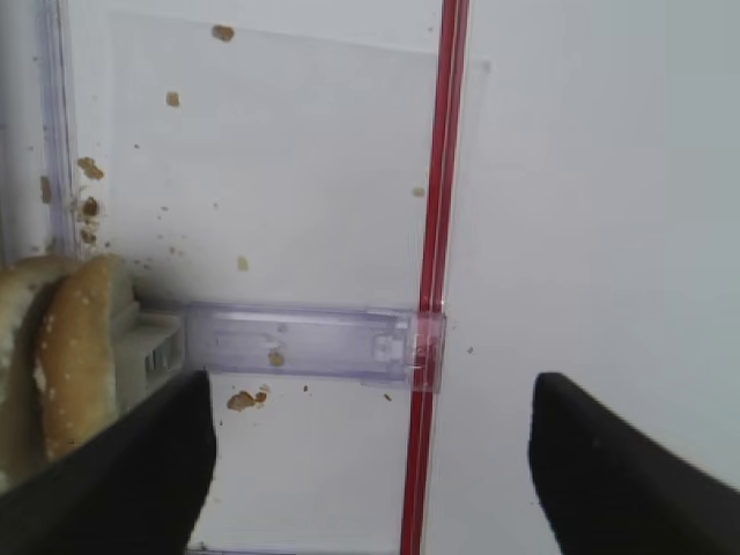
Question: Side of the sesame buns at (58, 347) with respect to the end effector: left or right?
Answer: left

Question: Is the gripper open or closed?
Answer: Open

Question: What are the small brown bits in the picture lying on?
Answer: The brown crumbs are scattered on a white surface and the clear plastic over it.

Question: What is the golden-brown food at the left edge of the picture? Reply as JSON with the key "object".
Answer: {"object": "bread buns"}

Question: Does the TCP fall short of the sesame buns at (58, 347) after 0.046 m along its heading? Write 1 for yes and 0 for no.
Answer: 1

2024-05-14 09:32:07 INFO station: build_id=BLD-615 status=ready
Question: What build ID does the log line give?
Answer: BLD-615

